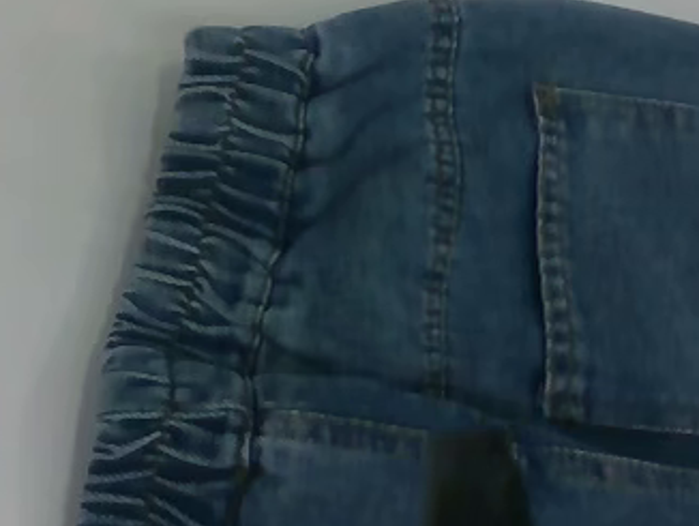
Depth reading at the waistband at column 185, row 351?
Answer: 36.9 centimetres
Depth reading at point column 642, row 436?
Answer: 41.5 centimetres
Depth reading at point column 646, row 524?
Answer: 39.0 centimetres
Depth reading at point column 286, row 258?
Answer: 39.0 centimetres
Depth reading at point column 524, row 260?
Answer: 42.5 centimetres
